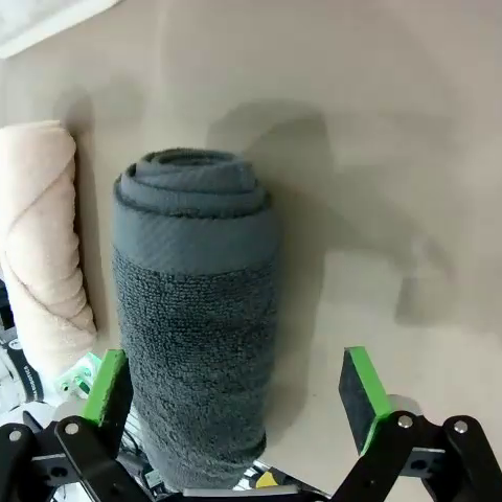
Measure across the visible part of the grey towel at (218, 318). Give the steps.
True size ≈ 7.4 cm
Opposite edges: (119, 318), (277, 318)
Size in pixels = 277 - 119 = 158 px
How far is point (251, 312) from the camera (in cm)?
16.0
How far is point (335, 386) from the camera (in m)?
0.20
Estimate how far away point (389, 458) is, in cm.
7.9
